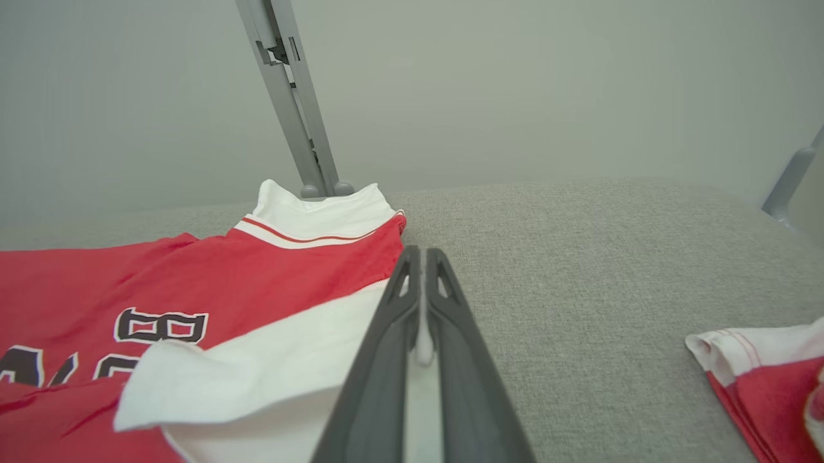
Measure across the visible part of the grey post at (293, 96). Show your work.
Actual size ≈ 8.2 cm
Opposite edges: (272, 104), (314, 90)
Size in pixels = √((314 − 272)² + (104 − 90)²) = 44 px
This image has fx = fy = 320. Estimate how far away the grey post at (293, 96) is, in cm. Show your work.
Depth = focal length × actual size ÷ size in pixels = 320 × 8.2 ÷ 44 = 59.6 cm
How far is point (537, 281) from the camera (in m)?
0.213
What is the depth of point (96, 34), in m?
0.494
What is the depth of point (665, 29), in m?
0.475
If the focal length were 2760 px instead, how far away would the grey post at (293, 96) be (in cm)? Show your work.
Depth = focal length × actual size ÷ size in pixels = 2760 × 8.2 ÷ 44 = 514.4 cm
